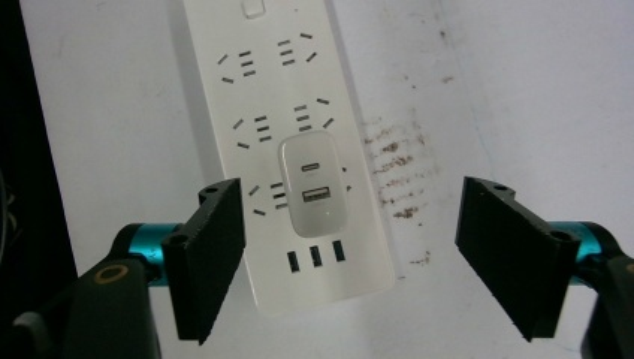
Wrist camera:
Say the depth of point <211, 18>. 8.0 in
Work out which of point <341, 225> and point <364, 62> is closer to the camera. point <341, 225>
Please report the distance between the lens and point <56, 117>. 9.3 in
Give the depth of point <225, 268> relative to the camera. 3.4 in
